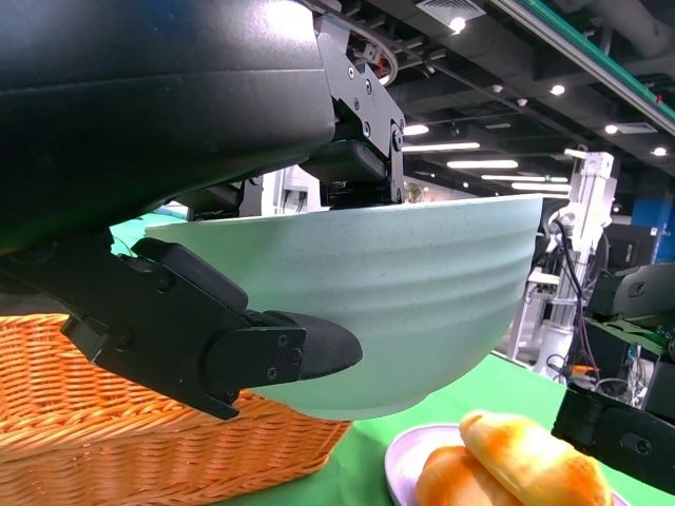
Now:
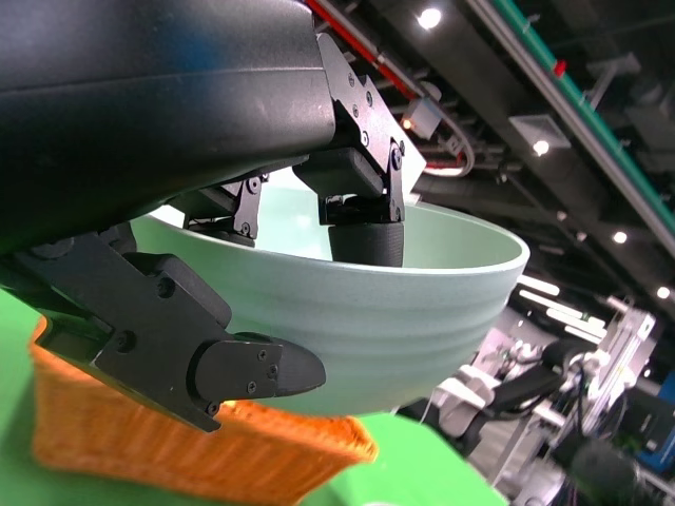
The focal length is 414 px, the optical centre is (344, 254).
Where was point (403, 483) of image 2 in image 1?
[430, 395]
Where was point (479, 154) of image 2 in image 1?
[399, 54]
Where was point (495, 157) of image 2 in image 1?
[416, 52]
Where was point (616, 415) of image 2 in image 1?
[602, 256]
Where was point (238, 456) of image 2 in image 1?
[235, 448]
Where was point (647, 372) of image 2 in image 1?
[616, 208]
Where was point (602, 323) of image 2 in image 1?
[564, 179]
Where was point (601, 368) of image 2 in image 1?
[577, 218]
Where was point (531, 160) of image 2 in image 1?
[452, 42]
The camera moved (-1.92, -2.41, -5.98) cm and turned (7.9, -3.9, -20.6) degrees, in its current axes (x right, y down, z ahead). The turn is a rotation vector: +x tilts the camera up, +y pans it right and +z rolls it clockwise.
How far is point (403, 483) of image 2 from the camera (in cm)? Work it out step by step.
In image 1: (430, 395)
Lens distortion: small
Corrected for the turn = (430, 395) rotated by (-7.9, 3.9, 20.6) degrees = (395, 492)
Parallax in y = 492 - 483 = 9 px, too small to triangulate
Depth by eye: about 54.8 cm
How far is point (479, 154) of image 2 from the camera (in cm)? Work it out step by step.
In image 1: (399, 54)
Lens distortion: small
Corrected for the turn = (399, 54) rotated by (-7.9, 3.9, 20.6) degrees = (479, 152)
Parallax in y = 152 - 154 = -2 px, too small to triangulate
Depth by eye: about 484.5 cm
